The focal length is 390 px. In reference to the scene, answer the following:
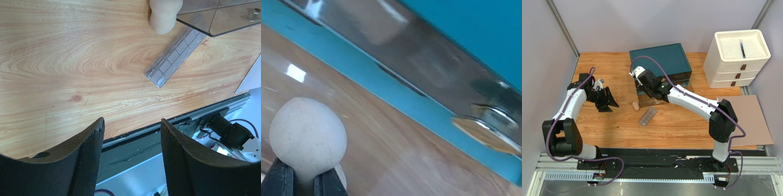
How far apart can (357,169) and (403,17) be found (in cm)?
18.4

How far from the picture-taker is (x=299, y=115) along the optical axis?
12.3 centimetres

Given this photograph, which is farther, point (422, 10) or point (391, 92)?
point (391, 92)

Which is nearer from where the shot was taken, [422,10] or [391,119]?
[422,10]

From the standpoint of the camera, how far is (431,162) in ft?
1.186

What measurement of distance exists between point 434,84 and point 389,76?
0.107 m

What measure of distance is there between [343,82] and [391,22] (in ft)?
0.463

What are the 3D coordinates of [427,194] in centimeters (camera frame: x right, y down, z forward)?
(3.1, 8.7, 36.1)

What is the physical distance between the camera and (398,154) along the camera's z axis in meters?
0.344

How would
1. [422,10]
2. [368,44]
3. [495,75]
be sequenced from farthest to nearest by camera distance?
[368,44]
[495,75]
[422,10]

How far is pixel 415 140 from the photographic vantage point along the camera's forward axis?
353 mm

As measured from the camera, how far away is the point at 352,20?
0.198m

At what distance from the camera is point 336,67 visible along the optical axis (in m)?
0.310

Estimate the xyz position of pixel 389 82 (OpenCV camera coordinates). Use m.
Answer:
(-0.004, -0.012, 0.334)

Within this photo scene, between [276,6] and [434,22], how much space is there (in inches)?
6.30

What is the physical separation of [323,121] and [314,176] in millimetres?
18

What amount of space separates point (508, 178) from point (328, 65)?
211 millimetres

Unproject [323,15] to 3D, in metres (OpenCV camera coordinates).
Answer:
(-0.037, -0.044, 0.210)

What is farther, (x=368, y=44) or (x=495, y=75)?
(x=368, y=44)

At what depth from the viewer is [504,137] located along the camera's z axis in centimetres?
21.8

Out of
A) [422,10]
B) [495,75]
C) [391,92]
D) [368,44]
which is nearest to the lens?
[422,10]

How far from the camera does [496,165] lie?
39.5cm

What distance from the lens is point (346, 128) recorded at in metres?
0.319
